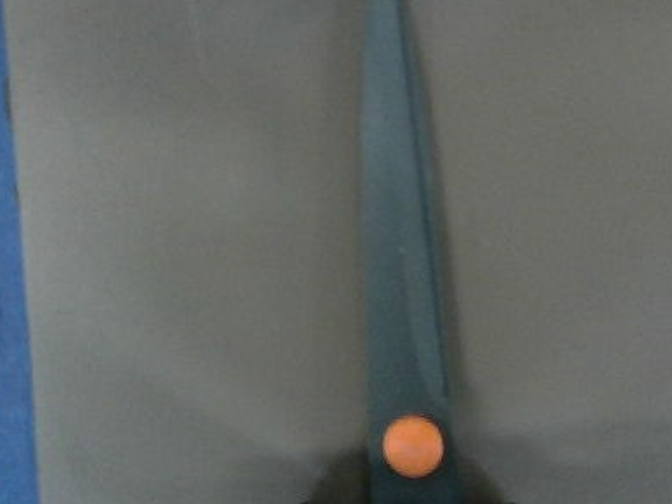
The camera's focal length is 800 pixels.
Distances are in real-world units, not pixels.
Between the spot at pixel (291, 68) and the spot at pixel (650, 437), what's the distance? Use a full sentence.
Taking depth into account, the spot at pixel (291, 68) and the spot at pixel (650, 437) are 9 cm apart.

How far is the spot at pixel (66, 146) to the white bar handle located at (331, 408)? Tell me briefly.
There isn't a white bar handle in this view.

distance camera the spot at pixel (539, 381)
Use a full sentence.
The distance between the lens and the spot at pixel (539, 381) is 14 cm.

